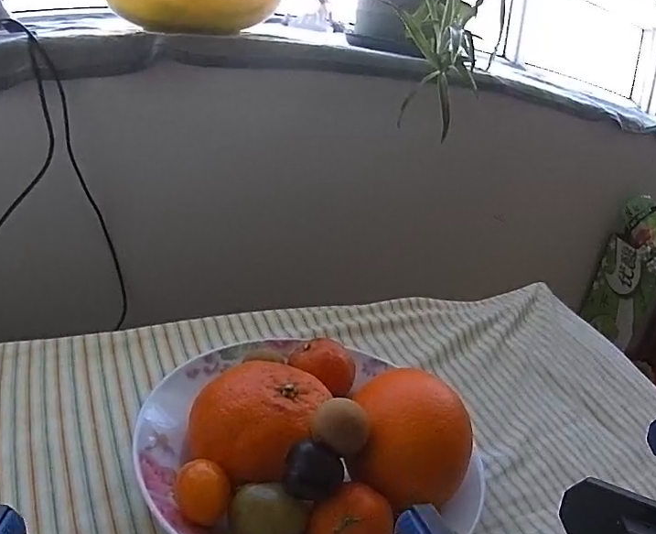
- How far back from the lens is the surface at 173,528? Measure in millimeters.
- 200 millimeters.
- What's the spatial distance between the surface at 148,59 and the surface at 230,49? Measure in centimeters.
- About 7.8 centimeters.
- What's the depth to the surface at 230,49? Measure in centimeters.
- Its depth is about 50.2 centimeters.
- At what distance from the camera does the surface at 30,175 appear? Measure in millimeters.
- Close to 464 millimeters.
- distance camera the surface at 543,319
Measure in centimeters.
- Close to 48.1 centimeters.
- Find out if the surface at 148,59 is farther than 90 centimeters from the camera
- nope
